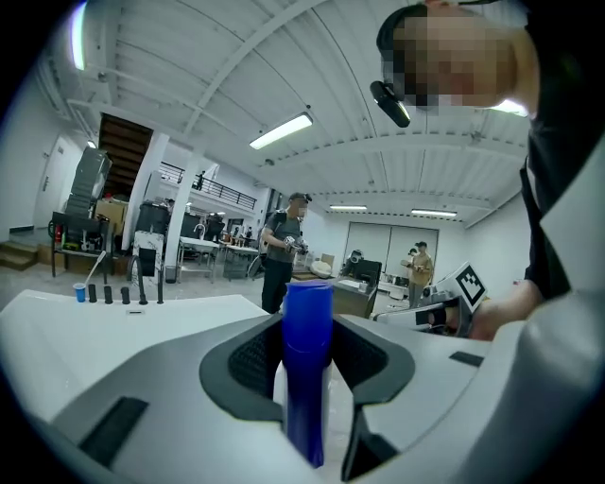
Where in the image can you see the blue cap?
(306, 359)

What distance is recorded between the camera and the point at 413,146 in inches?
58.15

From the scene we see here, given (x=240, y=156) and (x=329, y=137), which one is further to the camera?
(x=240, y=156)

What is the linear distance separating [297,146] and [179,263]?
3.23 m

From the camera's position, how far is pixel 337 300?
127.9cm

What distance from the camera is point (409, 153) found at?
185.7 centimetres

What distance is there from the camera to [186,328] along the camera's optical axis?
0.54 metres

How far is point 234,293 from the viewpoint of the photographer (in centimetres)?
245.3

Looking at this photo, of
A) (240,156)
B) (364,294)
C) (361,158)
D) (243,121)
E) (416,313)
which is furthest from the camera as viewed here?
(240,156)

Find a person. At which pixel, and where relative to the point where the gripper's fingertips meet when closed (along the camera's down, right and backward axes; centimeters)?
[284, 250], offset (3.1, -22.8, -146.8)

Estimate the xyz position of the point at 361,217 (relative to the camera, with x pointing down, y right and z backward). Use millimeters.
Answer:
(-929, 2097, -4935)

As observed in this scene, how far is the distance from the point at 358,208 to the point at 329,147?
2328mm

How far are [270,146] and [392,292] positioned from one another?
5.43 metres

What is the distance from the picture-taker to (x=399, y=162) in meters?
2.16

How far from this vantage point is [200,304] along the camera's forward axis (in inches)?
30.16

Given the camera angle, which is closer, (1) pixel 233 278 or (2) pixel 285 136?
(2) pixel 285 136

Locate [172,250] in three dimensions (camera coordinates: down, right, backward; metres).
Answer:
(0.122, -2.415, -2.086)

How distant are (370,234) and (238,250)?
13.823ft

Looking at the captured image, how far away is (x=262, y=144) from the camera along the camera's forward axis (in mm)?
2013
